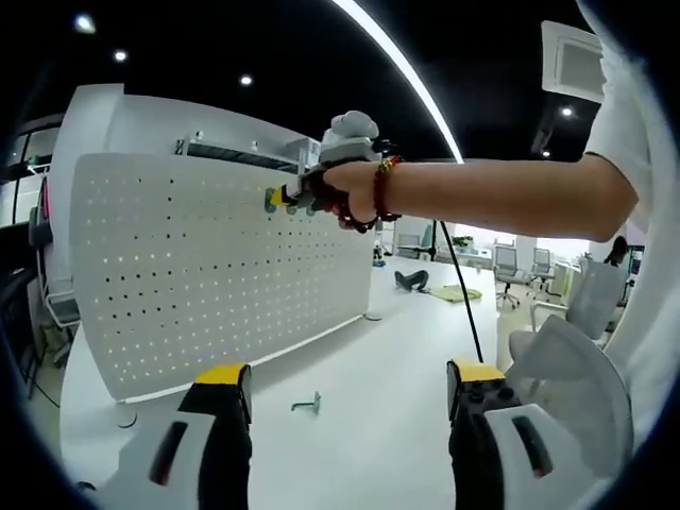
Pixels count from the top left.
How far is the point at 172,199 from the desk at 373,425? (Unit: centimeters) around 43.4 centimeters
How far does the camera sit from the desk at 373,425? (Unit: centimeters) around 26.3 centimeters
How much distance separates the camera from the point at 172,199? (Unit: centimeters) around 23.8 centimeters
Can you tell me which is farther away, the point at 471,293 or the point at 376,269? the point at 376,269
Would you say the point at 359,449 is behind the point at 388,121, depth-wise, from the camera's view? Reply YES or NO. NO
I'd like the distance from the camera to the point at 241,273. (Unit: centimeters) around 35.2 centimeters
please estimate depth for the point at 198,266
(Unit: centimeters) around 28.7 centimeters
